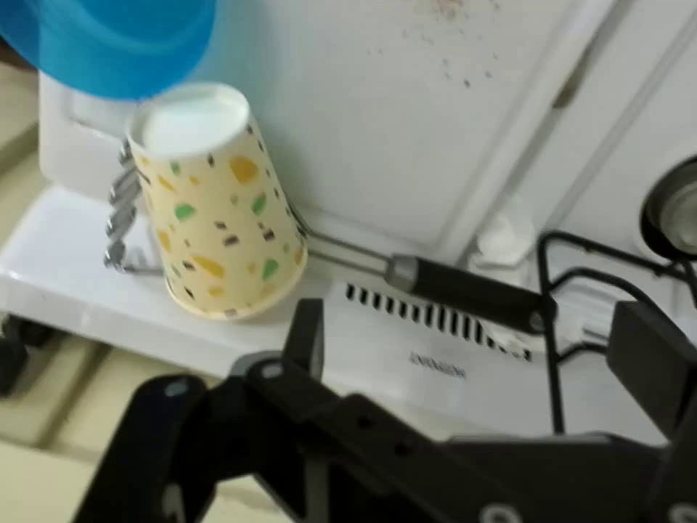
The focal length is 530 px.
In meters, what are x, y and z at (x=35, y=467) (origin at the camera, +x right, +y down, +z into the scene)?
(-0.176, 0.116, 0.306)

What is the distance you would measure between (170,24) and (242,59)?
41mm

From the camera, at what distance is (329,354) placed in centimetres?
37.5

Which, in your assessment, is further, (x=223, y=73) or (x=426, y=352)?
(x=426, y=352)

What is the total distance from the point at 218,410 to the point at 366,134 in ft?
0.80

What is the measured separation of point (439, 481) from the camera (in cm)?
7.5

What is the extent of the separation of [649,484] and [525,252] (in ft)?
1.07

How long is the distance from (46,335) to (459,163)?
293 mm

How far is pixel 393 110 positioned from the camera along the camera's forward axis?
31.6cm

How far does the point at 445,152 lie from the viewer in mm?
331

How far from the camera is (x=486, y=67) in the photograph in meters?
0.30

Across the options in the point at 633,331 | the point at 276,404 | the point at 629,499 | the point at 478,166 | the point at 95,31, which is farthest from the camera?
the point at 478,166

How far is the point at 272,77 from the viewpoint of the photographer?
310 millimetres

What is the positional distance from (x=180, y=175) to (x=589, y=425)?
352 mm

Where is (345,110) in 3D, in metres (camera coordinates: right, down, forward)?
(-0.001, -0.090, 0.319)

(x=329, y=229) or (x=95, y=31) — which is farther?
(x=329, y=229)

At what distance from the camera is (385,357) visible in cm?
38.6

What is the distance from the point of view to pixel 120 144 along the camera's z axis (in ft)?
1.14

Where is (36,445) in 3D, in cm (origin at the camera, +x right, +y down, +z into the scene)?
(-18.4, 10.9, 32.0)

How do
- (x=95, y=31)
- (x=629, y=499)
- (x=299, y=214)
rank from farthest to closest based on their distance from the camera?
(x=299, y=214) > (x=95, y=31) > (x=629, y=499)

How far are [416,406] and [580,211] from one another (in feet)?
0.66

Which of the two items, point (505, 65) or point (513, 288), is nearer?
point (505, 65)

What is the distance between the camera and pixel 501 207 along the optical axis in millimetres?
386
